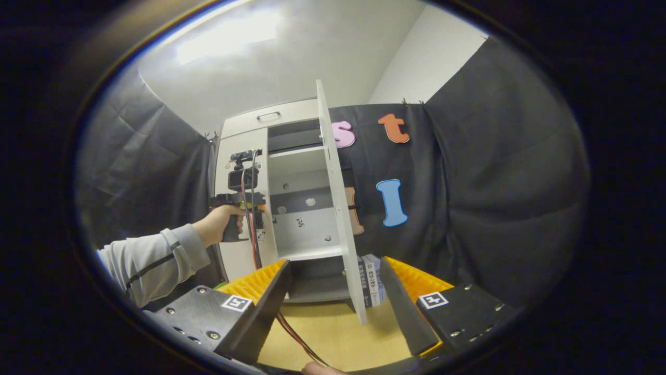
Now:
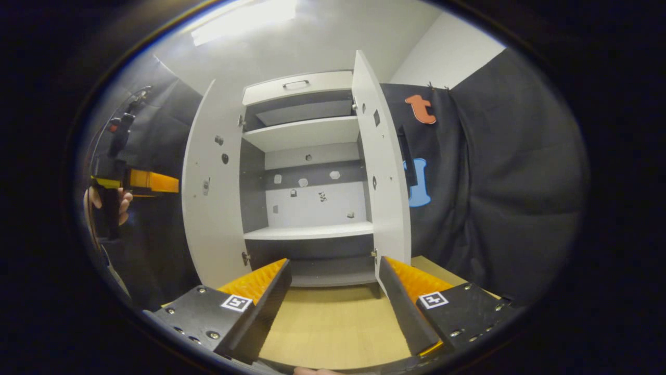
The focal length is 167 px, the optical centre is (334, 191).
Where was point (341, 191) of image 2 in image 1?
[316, 217]
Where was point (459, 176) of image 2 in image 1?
[435, 191]
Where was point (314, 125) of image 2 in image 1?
[285, 157]
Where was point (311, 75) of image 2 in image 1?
[282, 105]
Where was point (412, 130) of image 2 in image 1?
[385, 151]
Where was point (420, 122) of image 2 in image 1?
[393, 142]
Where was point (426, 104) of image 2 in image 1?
[400, 122]
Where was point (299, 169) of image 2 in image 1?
[278, 197]
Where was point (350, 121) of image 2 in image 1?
[320, 151]
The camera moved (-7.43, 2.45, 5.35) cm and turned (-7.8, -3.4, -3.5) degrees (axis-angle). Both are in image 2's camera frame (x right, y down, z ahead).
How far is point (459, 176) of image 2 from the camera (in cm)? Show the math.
Same point in image 1: (435, 191)
Lens distortion: too large to triangulate
Depth by eye: about 82.7 cm
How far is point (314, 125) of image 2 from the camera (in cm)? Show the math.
Same point in image 1: (285, 157)
Lens distortion: too large to triangulate
Depth by eye: about 57.5 cm
